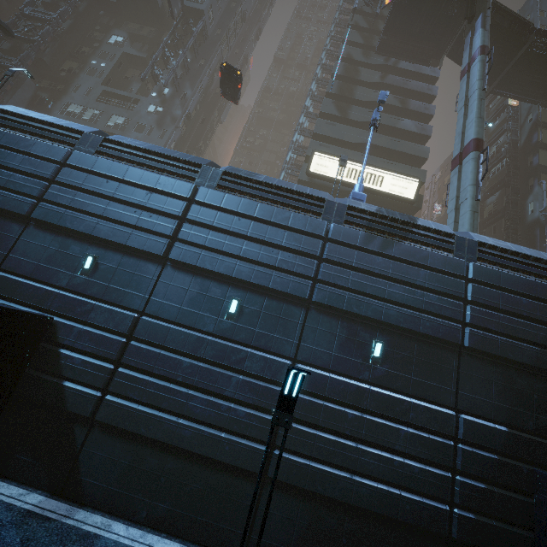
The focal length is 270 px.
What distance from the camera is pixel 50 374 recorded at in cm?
957

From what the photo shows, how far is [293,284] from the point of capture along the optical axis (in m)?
10.8

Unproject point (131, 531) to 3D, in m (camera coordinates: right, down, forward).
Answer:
(-4.20, 7.60, 8.06)

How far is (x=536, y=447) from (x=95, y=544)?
13.9m

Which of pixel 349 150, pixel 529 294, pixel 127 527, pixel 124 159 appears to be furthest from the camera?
pixel 349 150

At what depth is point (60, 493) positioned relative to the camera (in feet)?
28.6

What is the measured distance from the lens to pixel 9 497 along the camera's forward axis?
7.89m

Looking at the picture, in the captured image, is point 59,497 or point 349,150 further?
point 349,150

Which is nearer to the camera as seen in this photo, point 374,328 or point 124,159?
point 374,328

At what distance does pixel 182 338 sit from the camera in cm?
994

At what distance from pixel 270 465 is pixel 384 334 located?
6.06m

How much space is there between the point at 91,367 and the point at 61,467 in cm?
309

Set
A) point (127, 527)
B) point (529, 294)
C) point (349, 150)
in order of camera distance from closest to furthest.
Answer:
point (127, 527)
point (529, 294)
point (349, 150)

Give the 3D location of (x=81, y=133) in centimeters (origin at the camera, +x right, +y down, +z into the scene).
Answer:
(-931, -678, 1327)

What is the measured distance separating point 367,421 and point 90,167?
49.7 ft

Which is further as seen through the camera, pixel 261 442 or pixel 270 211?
pixel 270 211

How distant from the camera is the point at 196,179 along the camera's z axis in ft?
41.3

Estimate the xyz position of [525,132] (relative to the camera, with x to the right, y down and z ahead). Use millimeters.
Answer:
(28012, -15647, 30438)

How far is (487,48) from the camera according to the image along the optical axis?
19.8 m

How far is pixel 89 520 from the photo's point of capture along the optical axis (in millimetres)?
7988

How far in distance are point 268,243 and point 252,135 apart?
59.3 meters

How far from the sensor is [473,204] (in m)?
15.6

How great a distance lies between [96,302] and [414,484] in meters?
12.7
